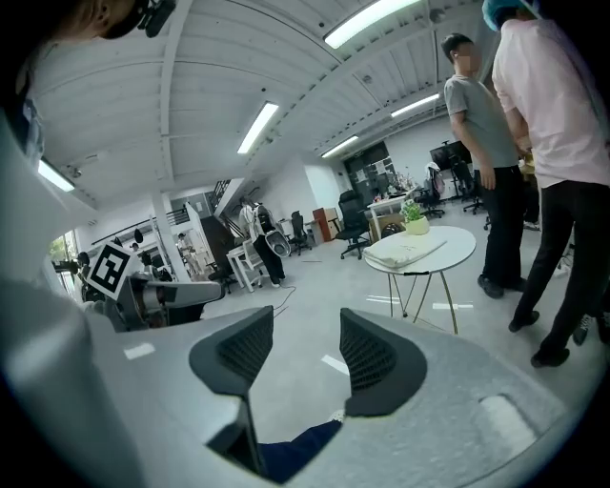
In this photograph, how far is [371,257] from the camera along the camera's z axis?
0.61m

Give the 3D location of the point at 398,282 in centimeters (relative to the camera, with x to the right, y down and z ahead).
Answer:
(101.3, 48.4, 132.8)

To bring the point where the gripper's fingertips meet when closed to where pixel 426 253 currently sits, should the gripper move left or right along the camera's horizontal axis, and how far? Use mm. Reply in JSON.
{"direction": "right", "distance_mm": 467}

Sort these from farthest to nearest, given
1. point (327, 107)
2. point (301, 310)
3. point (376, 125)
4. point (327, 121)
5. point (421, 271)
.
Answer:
point (376, 125) → point (327, 121) → point (327, 107) → point (301, 310) → point (421, 271)

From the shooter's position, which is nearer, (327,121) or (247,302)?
(247,302)

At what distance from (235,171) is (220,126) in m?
1.75

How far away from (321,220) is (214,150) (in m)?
3.23

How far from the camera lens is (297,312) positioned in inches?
58.67

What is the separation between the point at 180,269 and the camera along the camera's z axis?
8.269ft

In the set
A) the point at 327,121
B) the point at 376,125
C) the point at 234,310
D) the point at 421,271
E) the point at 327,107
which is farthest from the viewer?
the point at 376,125

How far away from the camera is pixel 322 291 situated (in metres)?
1.75

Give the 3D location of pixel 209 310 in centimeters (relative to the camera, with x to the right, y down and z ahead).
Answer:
(-169.1, 132.0, 215.9)

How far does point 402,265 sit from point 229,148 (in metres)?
3.58

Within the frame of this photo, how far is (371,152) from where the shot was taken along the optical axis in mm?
4432

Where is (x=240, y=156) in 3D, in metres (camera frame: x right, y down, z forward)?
(-1.579, -2.023, 3.197)

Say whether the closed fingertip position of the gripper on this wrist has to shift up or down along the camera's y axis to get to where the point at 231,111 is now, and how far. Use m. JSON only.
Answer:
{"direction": "up", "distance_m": 2.026}

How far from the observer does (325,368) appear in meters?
0.76

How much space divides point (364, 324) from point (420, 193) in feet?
14.77

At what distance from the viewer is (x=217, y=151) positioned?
254.1 centimetres

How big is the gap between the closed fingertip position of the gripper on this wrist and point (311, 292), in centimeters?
184.8

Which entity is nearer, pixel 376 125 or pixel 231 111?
pixel 231 111

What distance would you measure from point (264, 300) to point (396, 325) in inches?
86.92

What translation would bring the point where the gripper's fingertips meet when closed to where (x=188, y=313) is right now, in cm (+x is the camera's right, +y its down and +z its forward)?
(-14.5, 4.8, 4.1)

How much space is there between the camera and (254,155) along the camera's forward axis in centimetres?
338.6

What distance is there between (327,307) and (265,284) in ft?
5.04

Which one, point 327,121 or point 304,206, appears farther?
point 304,206

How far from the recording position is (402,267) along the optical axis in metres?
0.45
